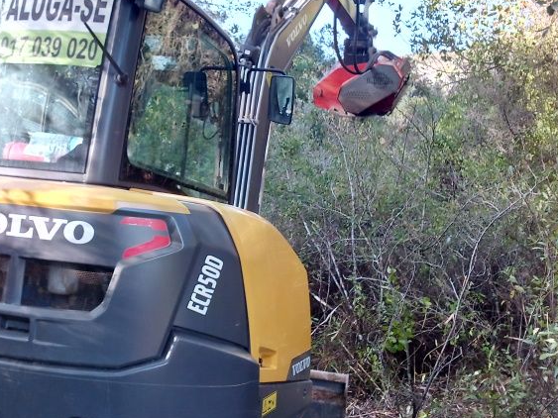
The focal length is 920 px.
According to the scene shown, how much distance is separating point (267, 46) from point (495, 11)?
600 cm

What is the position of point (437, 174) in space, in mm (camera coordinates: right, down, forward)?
(1382, -304, 8179)

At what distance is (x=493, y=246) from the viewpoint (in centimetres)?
706

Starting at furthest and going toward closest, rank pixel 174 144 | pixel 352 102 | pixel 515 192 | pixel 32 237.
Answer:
pixel 515 192 → pixel 352 102 → pixel 174 144 → pixel 32 237

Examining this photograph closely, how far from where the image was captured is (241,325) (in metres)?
3.43

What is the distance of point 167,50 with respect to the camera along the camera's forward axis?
3841 mm

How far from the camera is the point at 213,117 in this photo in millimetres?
4282

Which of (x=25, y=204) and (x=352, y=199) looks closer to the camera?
(x=25, y=204)

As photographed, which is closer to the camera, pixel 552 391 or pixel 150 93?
pixel 150 93

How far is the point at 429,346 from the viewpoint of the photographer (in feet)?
23.5

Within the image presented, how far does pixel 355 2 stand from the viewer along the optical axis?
22.4ft

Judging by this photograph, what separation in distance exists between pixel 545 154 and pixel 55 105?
647 cm

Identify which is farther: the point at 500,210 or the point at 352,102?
the point at 500,210

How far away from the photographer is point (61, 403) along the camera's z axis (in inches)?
126

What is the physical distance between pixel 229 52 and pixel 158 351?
1.81m

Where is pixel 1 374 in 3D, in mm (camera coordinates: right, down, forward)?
(-991, 592, 3260)

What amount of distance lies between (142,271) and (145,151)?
663 millimetres

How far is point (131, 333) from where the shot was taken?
3.22 metres

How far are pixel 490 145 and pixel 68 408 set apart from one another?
6.87m

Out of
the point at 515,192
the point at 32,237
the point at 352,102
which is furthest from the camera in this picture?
the point at 515,192

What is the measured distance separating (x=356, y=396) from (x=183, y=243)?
3.69m

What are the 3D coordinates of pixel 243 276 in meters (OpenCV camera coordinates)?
(-0.13, 0.25, 3.45)

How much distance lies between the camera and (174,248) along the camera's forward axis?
10.7 feet
